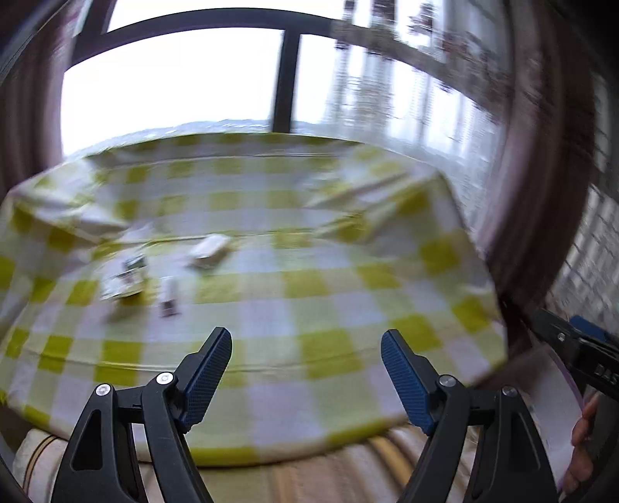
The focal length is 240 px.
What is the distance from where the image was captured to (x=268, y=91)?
0.60 metres

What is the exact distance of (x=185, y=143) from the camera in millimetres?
478

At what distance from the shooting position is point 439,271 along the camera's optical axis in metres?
0.33

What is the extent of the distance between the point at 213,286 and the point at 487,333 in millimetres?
379

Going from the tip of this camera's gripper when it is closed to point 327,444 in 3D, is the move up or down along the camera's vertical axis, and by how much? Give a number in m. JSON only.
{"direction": "down", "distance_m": 0.108}

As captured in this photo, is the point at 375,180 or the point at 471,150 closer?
the point at 375,180

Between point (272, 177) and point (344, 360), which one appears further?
point (272, 177)

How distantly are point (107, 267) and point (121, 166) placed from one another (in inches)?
12.45

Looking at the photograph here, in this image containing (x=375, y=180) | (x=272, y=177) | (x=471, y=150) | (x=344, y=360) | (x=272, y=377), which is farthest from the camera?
(x=471, y=150)

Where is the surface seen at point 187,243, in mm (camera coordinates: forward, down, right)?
(357, -37, -196)

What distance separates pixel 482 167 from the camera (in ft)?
2.53

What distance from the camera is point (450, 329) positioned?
0.26 metres

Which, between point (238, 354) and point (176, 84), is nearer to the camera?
point (238, 354)

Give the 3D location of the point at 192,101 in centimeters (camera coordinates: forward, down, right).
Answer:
(55.5, -51.3, -35.7)

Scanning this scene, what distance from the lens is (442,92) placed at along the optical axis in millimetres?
589

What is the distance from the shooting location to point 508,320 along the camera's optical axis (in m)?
1.01

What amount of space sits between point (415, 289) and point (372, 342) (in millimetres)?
125

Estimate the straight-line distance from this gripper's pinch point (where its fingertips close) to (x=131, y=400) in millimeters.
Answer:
97

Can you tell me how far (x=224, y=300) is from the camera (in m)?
0.27

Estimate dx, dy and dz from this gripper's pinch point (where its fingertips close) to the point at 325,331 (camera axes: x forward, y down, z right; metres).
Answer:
(0.121, 0.036, 0.021)

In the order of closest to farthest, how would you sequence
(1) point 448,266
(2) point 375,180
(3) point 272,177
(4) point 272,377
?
(4) point 272,377 < (1) point 448,266 < (2) point 375,180 < (3) point 272,177

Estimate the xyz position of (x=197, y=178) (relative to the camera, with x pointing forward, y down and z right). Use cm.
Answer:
(45.2, -18.9, -23.6)

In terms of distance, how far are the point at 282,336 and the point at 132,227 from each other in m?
0.36

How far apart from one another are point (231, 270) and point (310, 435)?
0.764 feet

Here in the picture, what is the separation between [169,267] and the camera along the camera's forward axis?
30.5 cm

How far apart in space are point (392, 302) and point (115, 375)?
1.105ft

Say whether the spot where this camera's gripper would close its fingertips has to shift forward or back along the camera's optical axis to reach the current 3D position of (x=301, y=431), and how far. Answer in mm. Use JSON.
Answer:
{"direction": "forward", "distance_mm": 28}
